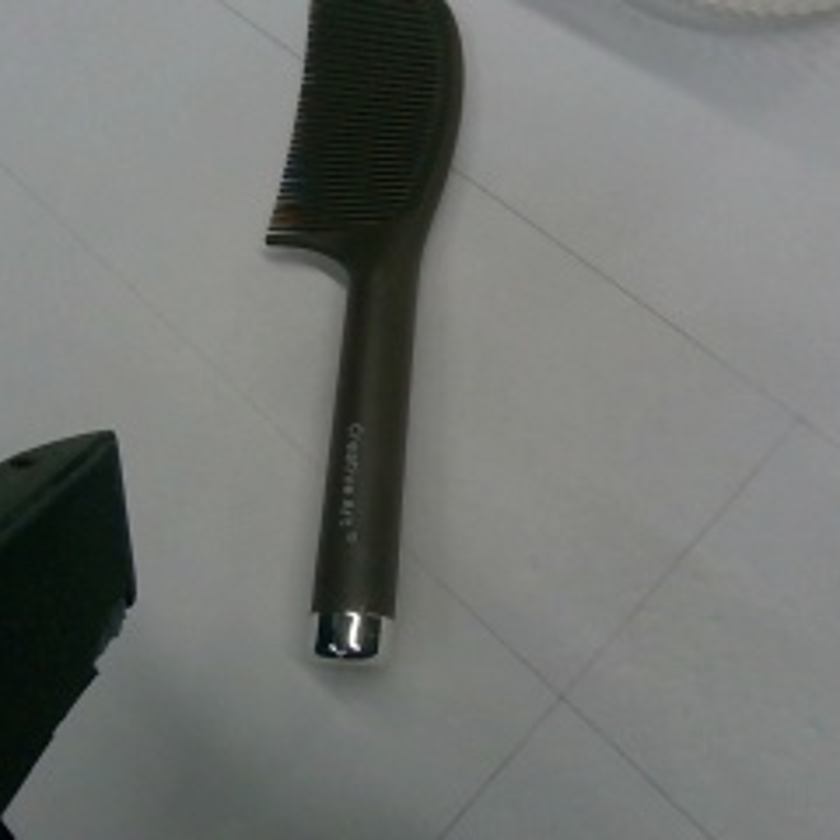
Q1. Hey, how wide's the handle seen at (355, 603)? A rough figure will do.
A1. Looks like 2 cm.

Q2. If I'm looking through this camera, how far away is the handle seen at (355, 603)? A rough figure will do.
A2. It's 17 cm away.

